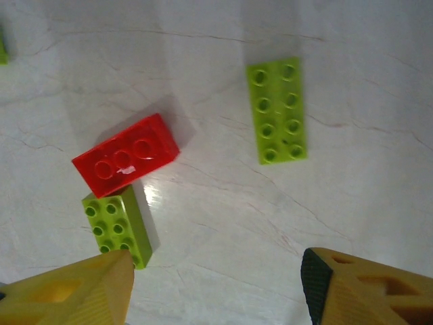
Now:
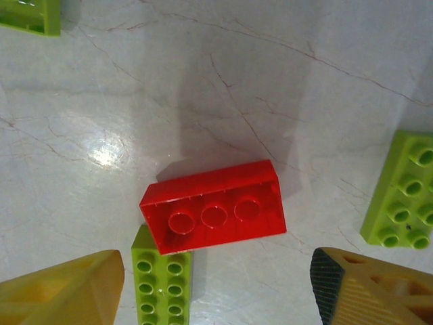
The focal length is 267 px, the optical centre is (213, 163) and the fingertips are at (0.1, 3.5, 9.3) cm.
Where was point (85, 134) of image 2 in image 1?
[41, 127]
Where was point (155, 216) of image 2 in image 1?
[84, 168]
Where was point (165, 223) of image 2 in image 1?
[93, 173]
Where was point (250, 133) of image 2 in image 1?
[142, 98]
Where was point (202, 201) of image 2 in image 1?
[111, 150]
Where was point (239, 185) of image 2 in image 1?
[127, 130]
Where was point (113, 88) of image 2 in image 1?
[48, 91]
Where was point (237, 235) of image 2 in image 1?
[141, 171]
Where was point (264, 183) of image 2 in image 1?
[144, 124]
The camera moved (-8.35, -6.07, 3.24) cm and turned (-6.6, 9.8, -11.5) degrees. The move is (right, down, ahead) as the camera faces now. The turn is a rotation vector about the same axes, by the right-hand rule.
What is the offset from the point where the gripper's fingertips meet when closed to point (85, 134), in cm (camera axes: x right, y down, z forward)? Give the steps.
Match in image 1: (41, 127)
Lens distortion: small
Without the rotation = (41, 127) rotated by (6.6, -9.8, 11.5) degrees = (-23, 43)
Disparity in x = -23 - 85 = -108 px
Pixels from centre = -23 - 213 = -236 px
Depth = (focal length * move right - pixels from centre * move ahead) / disparity = (267 * (-8.35) - (-236) * 3.24) / (-108) = (-2229.45 - (-764.64)) / (-108) = -1464.81 / (-108) = 13.6 cm
Right of the camera = (x - centre x) * depth / focal length = (85 - 213) * 13.6 / 267 = -6.5 cm
Down from the camera = (y - centre y) * depth / focal length = (134 - 163) * 13.6 / 267 = -1.5 cm
Offset = (right, down, depth) - fingertips = (-6.5, -1.5, 13.6) - (0.1, 3.5, 9.3) = (-6.6, -5.0, 4.3) cm
Between the fingers? no
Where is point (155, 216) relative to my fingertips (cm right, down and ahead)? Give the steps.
Match in image 1: (84, 168)
Lens distortion: small
Without the rotation = (84, 168) rotated by (6.6, -9.8, 11.5) degrees = (25, 102)
Disparity in x = 25 - 155 = -130 px
Pixels from centre = 25 - 213 = -188 px
Depth = (focal length * move right - pixels from centre * move ahead) / disparity = (267 * (-8.35) - (-188) * 3.24) / (-130) = (-2229.45 - (-609.12)) / (-130) = -1620.33 / (-130) = 12.5 cm
Right of the camera = (x - centre x) * depth / focal length = (155 - 213) * 12.5 / 267 = -2.7 cm
Down from the camera = (y - centre y) * depth / focal length = (216 - 163) * 12.5 / 267 = 2.5 cm
Offset = (right, down, depth) - fingertips = (-2.7, 2.5, 12.5) - (0.1, 3.5, 9.3) = (-2.8, -1.0, 3.2) cm
Between the fingers? no
